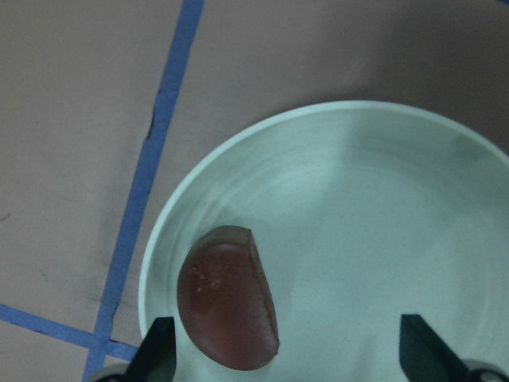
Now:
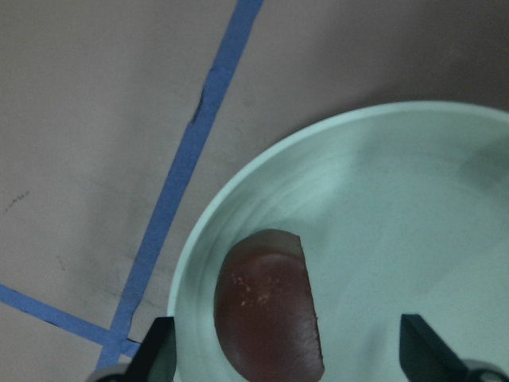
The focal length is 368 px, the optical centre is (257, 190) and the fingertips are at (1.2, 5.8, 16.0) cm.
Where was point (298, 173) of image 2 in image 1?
[243, 173]
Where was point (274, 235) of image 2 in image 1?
[226, 230]
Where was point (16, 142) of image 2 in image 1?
out of view
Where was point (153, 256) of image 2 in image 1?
[125, 261]
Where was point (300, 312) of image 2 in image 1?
[250, 292]
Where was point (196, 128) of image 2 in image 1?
[151, 143]
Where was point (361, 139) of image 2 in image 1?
[298, 137]
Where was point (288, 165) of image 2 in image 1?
[233, 166]
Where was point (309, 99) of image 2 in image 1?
[248, 108]
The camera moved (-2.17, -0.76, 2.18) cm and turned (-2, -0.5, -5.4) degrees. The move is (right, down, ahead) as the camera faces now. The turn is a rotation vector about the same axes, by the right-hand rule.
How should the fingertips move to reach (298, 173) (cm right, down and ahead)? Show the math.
Match in image 1: (243, 173)
Lens distortion: small
With the camera's turn undone = (243, 173) rotated by (2, 0.5, 5.4) degrees = (248, 159)
Parallax in x = 248 - 298 = -50 px
Pixels from centre = 248 - 257 = -9 px
Depth = (focal length × move right - pixels from centre × move ahead) / parallax = (368 × (-2.17) - (-9) × 2.18) / (-50) = (-798.56 - (-19.62)) / (-50) = -778.94 / (-50) = 15.6 cm
Right of the camera = (x - centre x) × depth / focal length = (298 - 257) × 15.6 / 368 = 1.7 cm
Down from the camera = (y - centre y) × depth / focal length = (173 - 190) × 15.6 / 368 = -0.7 cm
From the fingertips = (right, down, depth) - fingertips = (1.7, -0.7, 15.6) - (1.2, 5.8, 16.0) = (0.5, -6.5, -0.4) cm
Between the fingers? no
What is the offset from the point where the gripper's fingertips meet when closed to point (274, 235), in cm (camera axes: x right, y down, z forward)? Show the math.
Match in image 1: (226, 230)
Lens distortion: small
With the camera's turn undone = (226, 230) rotated by (2, 0.5, 5.4) degrees = (226, 214)
Parallax in x = 226 - 274 = -48 px
Pixels from centre = 226 - 257 = -31 px
Depth = (focal length × move right - pixels from centre × move ahead) / parallax = (368 × (-2.17) - (-31) × 2.18) / (-48) = (-798.56 - (-67.58)) / (-48) = -730.98 / (-48) = 15.2 cm
Right of the camera = (x - centre x) × depth / focal length = (274 - 257) × 15.2 / 368 = 0.7 cm
Down from the camera = (y - centre y) × depth / focal length = (235 - 190) × 15.2 / 368 = 1.9 cm
From the fingertips = (right, down, depth) - fingertips = (0.7, 1.9, 15.2) - (1.2, 5.8, 16.0) = (-0.5, -3.9, -0.8) cm
Between the fingers? no
